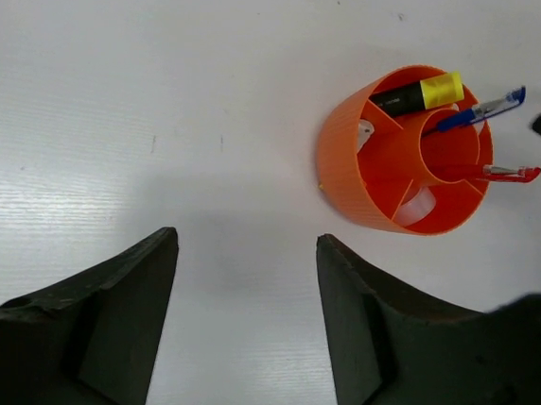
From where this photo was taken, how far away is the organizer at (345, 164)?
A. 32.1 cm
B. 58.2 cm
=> A. 32.1 cm
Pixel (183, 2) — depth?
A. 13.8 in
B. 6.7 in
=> A. 13.8 in
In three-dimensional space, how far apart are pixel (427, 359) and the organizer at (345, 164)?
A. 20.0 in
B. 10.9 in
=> B. 10.9 in
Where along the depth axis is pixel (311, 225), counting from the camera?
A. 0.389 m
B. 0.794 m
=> A. 0.389 m
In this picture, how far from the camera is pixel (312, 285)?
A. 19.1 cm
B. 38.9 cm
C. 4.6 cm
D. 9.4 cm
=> B. 38.9 cm
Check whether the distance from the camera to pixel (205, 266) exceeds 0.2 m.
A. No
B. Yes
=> B. Yes
